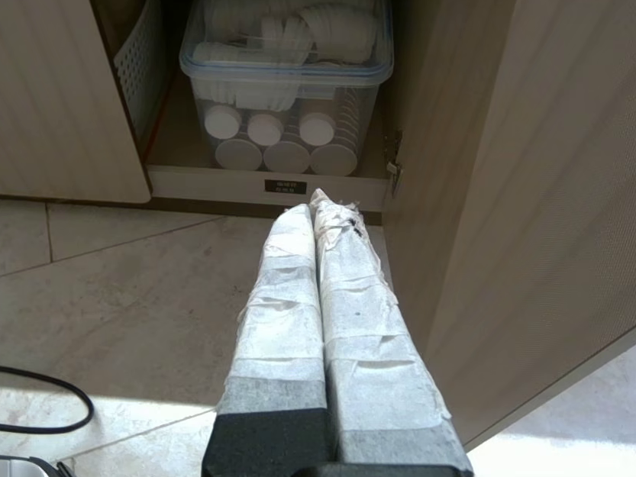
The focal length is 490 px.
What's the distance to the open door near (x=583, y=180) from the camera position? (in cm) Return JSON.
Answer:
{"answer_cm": 32.4}
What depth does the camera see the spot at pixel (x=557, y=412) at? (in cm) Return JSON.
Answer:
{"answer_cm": 75.2}
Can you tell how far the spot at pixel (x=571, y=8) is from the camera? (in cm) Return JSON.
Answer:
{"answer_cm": 33.4}
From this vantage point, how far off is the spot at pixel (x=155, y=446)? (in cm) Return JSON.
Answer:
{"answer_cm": 67.2}
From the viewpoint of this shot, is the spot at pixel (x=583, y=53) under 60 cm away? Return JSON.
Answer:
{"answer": true}
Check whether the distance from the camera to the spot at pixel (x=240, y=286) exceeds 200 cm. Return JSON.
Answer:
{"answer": false}
